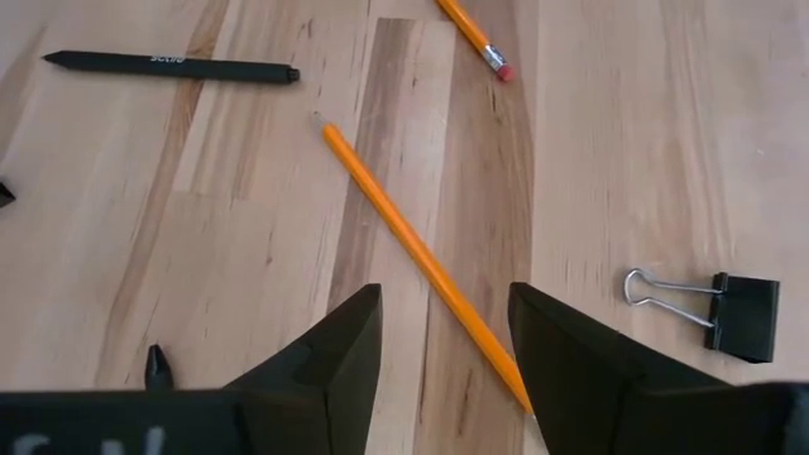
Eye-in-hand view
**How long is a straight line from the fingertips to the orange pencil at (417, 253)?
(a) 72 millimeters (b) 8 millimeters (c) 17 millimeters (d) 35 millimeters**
(a) 72 millimeters

